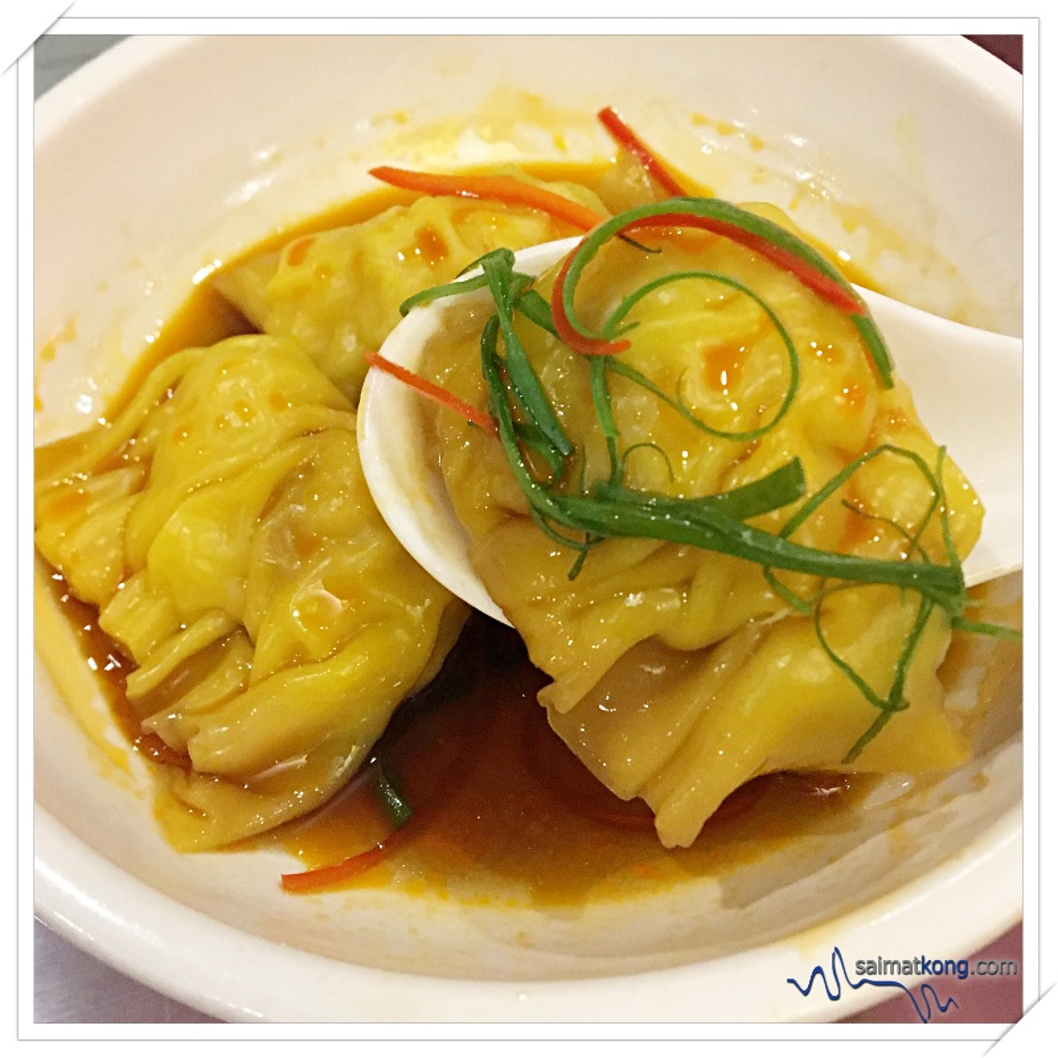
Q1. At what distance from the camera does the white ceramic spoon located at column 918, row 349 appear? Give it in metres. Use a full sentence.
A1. The white ceramic spoon located at column 918, row 349 sits 0.158 metres from the camera.

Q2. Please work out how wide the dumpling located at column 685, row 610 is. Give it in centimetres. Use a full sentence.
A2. Edge to edge, the dumpling located at column 685, row 610 spans 5.0 centimetres.

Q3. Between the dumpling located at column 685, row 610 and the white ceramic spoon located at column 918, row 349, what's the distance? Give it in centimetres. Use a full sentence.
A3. The distance of the dumpling located at column 685, row 610 from the white ceramic spoon located at column 918, row 349 is about 4.7 centimetres.

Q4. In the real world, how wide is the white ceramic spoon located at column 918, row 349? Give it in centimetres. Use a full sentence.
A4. The white ceramic spoon located at column 918, row 349 is approximately 4.8 centimetres in width.

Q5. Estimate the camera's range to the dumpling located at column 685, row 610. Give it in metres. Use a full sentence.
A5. The camera sees the dumpling located at column 685, row 610 at a depth of 0.140 metres.

